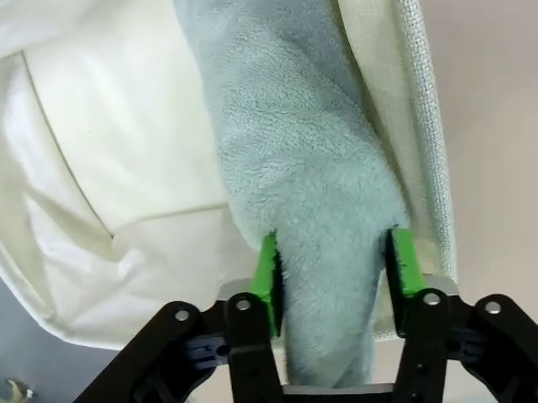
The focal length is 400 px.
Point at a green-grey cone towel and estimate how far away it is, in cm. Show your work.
Location: (286, 123)
Edges: (225, 184), (375, 133)
Span in pixels = sqrt((375 - 225)^2 + (184 - 133)^2) = 158 px
Physical span ≈ 6.6 cm
Depth = focal length * physical span / span in pixels = 400 * 6.6 / 158 = 16.7 cm
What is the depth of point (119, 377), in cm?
7.5
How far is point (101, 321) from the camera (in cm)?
22.9
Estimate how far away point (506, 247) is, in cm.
34.0
